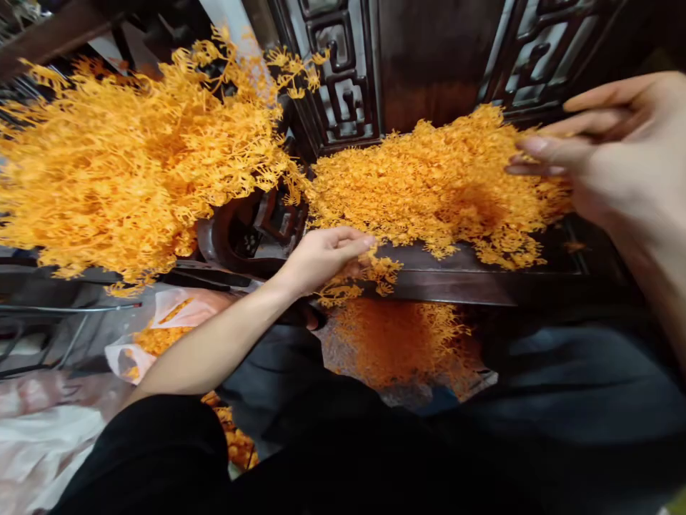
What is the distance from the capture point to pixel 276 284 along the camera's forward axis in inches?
9.04

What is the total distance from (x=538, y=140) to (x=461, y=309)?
500 millimetres

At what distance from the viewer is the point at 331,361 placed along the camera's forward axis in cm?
70.4

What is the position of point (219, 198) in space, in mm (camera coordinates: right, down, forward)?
(-155, -97, 266)

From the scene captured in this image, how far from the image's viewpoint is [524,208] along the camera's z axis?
0.431 metres

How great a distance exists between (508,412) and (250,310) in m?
0.364

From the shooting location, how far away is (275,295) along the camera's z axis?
0.749ft

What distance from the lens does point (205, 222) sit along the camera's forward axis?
10.90 inches

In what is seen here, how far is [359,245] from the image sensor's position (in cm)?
25.4

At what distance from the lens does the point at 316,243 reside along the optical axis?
24.1cm

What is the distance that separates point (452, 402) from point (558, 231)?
1.769ft

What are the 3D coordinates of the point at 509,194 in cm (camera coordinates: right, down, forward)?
(28.2, -14.1, 41.1)

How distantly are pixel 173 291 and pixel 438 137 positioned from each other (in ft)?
2.712

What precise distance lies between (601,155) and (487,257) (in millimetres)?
283

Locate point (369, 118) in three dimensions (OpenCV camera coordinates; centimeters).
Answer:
(5.5, -40.6, 50.5)

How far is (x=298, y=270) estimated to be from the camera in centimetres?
22.9

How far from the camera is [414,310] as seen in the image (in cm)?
54.5
